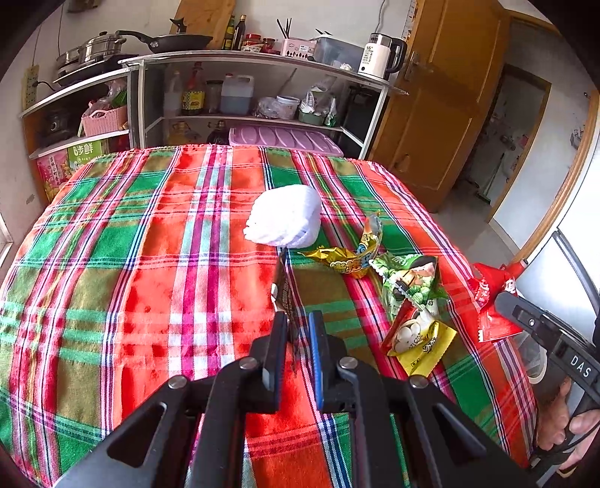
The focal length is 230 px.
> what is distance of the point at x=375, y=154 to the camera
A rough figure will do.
Approx. 111 cm.
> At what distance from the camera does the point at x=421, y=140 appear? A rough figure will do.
Approx. 107 cm.
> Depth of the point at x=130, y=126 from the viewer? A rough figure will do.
Approx. 61 cm.
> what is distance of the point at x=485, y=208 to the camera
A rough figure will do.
Approx. 228 cm.
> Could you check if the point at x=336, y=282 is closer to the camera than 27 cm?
Yes.
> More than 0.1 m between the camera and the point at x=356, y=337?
Yes.
